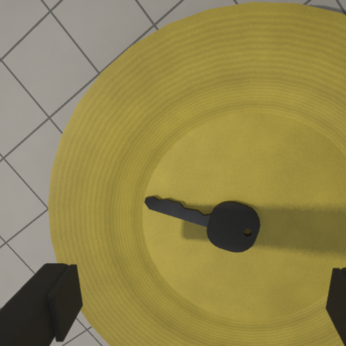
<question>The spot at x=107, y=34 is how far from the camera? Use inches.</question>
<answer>5.3 in.</answer>
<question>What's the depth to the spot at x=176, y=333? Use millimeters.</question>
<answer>152 mm.</answer>
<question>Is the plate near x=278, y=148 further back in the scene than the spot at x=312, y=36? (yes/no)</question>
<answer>yes</answer>
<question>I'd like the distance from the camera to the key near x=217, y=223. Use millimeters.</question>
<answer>138 mm, roughly.</answer>
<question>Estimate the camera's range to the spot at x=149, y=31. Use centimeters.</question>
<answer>Roughly 13.0 cm from the viewpoint.</answer>
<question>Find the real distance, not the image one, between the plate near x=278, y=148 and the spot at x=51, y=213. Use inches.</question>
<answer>That's roughly 4.2 in.</answer>
